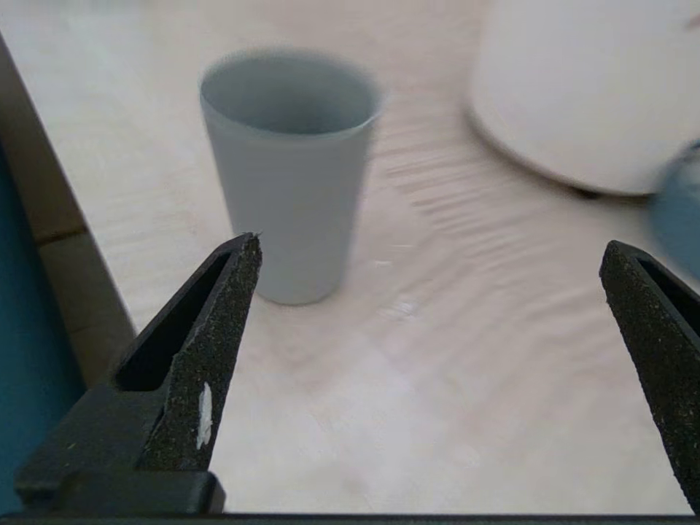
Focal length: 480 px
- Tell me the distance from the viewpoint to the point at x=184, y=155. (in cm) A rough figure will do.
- Depth: 38 cm.
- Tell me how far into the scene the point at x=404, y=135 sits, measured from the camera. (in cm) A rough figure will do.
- Roughly 42 cm from the viewpoint.
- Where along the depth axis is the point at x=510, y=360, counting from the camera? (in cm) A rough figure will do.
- Depth: 26 cm.
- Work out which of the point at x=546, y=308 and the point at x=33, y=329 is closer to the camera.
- The point at x=546, y=308.
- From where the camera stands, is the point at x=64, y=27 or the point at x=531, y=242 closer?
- the point at x=531, y=242
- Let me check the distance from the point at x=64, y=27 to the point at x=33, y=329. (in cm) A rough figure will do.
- Close to 35 cm.
